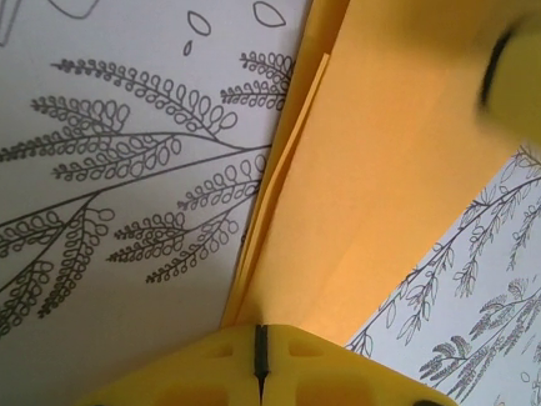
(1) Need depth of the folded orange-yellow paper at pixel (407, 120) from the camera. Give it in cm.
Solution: 10.6
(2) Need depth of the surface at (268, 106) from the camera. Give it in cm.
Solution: 8.2
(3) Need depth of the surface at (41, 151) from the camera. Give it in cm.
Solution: 6.1
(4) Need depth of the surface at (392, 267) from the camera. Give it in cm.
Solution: 12.1
